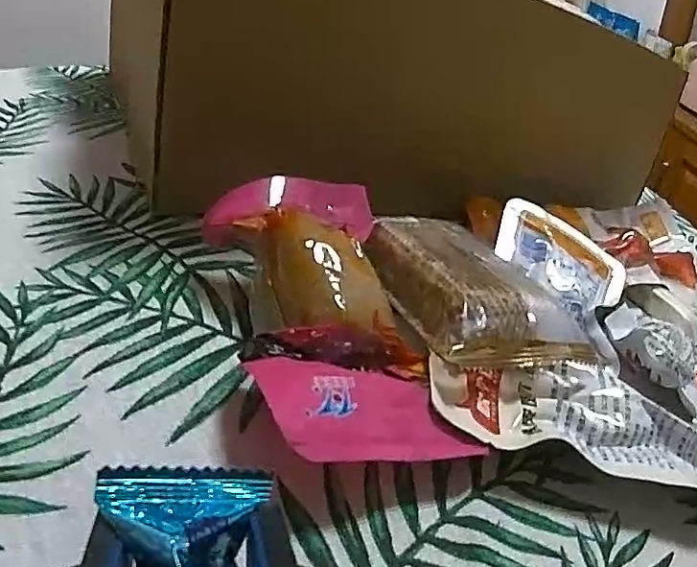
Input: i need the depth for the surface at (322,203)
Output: Relative to the camera, the surface at (322,203) sits at a depth of 211 mm.
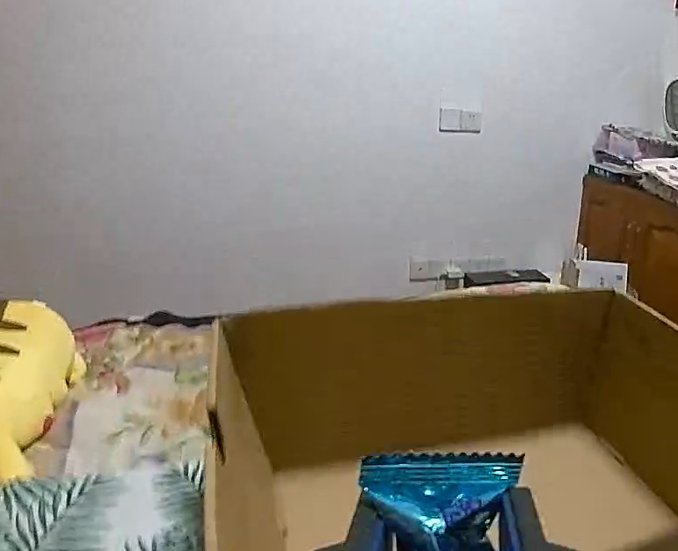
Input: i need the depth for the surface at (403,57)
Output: Relative to the camera, the surface at (403,57) sits at a depth of 1894 mm.
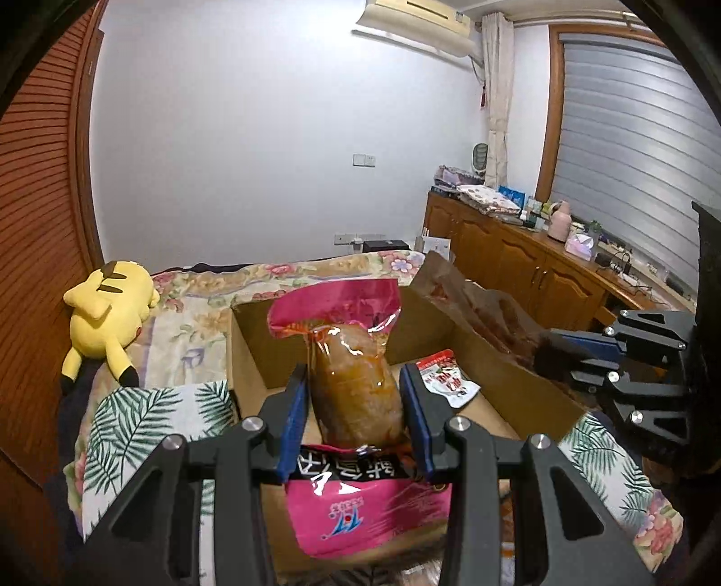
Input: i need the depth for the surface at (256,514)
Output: Relative to the camera, the surface at (256,514) sits at a depth of 47 mm.
